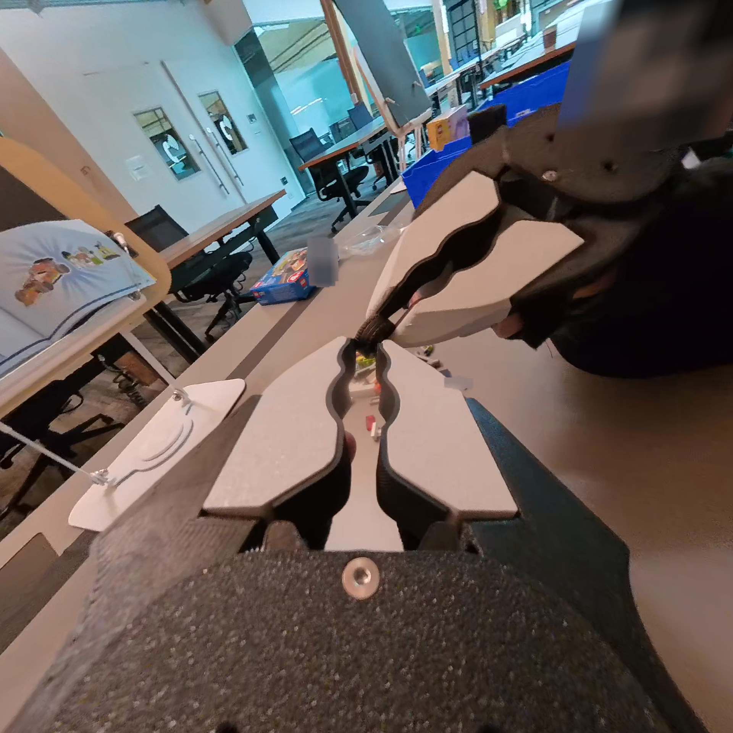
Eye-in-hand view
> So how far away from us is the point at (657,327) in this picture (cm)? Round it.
About 23 centimeters.
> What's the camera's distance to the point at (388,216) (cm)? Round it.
About 86 centimeters.
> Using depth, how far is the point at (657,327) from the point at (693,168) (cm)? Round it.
About 11 centimeters.
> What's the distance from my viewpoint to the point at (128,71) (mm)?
About 3801 millimeters.
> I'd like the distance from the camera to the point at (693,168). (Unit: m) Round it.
About 0.19 meters.
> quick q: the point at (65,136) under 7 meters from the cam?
Yes.
